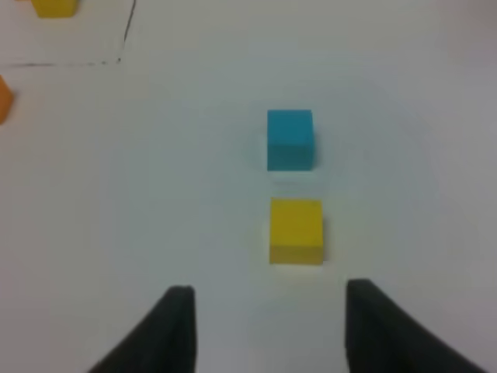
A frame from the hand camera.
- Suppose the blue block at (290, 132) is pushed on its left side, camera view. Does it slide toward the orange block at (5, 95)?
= no
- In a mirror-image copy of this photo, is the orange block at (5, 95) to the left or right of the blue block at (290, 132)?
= right
